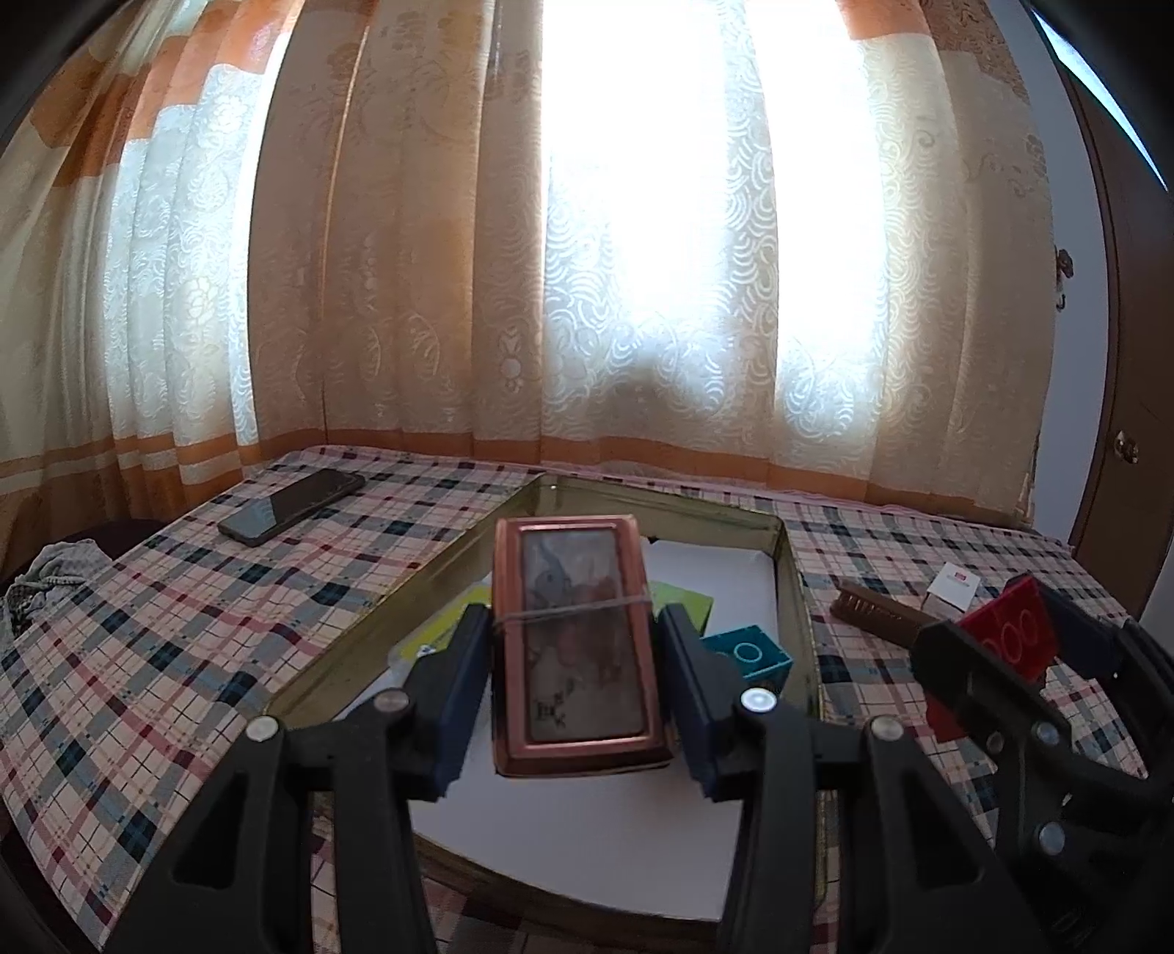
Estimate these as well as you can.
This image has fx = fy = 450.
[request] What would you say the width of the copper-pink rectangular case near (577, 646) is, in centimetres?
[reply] It's about 4.0 centimetres across.
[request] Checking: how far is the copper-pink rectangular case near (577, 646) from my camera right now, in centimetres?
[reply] Maybe 10.7 centimetres.
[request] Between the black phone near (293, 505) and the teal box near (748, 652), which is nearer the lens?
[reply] It's the teal box.
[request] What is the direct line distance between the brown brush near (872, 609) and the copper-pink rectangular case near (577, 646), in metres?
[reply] Around 0.259 metres.
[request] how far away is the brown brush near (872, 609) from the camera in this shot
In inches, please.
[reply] Around 10.1 inches.
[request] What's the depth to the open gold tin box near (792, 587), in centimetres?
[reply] Looks like 24.6 centimetres.
